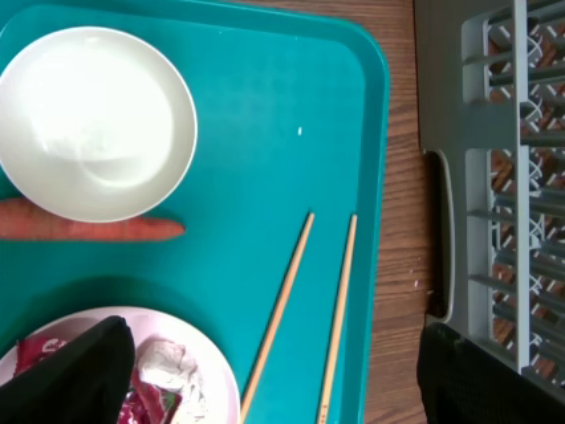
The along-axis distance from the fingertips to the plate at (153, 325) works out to 0.166 m.
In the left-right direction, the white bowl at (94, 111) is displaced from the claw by 0.125 m to the left.
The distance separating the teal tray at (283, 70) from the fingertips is 0.274 m.
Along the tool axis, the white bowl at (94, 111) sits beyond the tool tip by 0.217 m.
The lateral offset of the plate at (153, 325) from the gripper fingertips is 0.090 m to the left.
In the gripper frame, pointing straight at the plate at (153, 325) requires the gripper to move down.
